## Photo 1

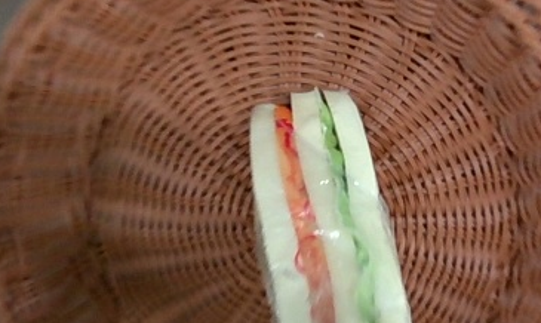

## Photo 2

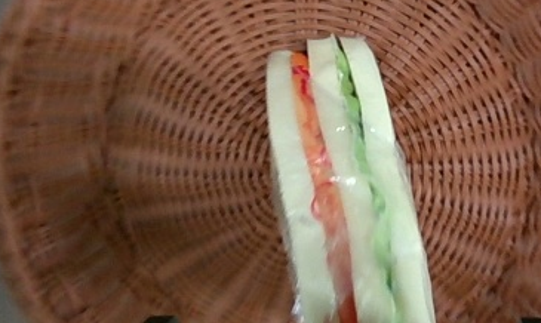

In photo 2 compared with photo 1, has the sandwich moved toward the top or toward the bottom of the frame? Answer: toward the top
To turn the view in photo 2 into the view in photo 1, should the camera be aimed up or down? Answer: up
